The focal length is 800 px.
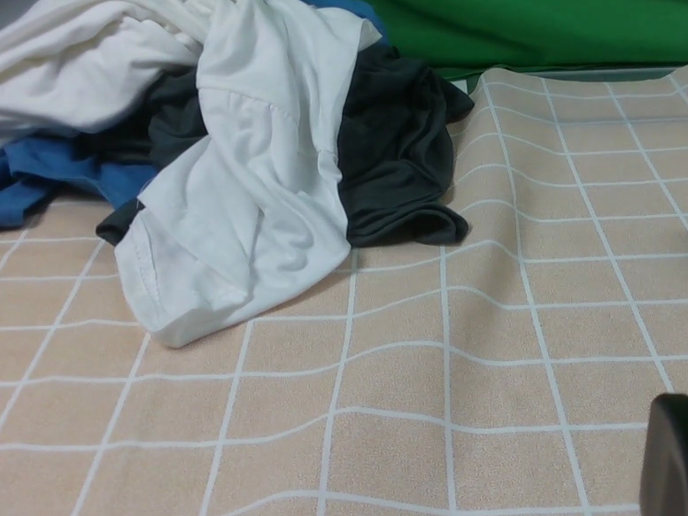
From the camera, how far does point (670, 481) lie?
9.9 cm

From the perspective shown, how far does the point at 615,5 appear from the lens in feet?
2.015

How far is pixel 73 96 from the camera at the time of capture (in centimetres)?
50.9

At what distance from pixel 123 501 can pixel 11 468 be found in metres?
0.052

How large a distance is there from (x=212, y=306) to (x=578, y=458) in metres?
0.181

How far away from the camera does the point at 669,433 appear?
0.102 meters

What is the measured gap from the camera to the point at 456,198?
46.3 centimetres

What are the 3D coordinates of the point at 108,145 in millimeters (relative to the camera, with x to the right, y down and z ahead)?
(-149, -72, 524)

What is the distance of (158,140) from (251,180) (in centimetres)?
7.9

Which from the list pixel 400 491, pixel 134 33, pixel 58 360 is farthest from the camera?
pixel 134 33

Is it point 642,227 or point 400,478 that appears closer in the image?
point 400,478

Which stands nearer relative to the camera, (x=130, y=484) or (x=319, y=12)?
(x=130, y=484)

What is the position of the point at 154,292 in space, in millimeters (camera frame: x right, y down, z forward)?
(-91, 17, 394)

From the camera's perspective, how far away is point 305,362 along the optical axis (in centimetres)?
36.0

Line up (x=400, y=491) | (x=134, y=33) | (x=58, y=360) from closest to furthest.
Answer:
(x=400, y=491) → (x=58, y=360) → (x=134, y=33)

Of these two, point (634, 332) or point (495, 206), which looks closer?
point (634, 332)

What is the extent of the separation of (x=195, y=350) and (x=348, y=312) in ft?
0.239

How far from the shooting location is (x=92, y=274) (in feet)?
1.418

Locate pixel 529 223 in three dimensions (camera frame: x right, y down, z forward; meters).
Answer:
(0.104, -0.019, 0.440)

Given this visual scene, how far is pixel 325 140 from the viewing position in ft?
1.516

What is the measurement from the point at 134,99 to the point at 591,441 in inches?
13.40

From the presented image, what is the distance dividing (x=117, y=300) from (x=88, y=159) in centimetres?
14.5

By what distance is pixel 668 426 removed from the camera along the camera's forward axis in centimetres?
10.3
